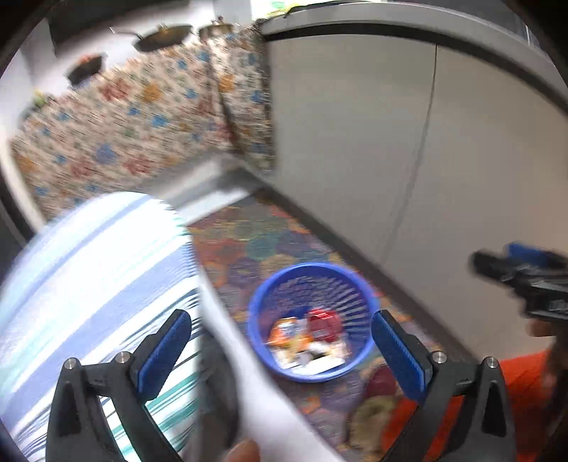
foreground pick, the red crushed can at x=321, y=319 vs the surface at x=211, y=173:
the red crushed can at x=321, y=319
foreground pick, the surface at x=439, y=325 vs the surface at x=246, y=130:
the surface at x=439, y=325
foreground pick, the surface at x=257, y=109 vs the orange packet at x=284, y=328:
the orange packet at x=284, y=328
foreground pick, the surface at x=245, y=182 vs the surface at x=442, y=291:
the surface at x=442, y=291
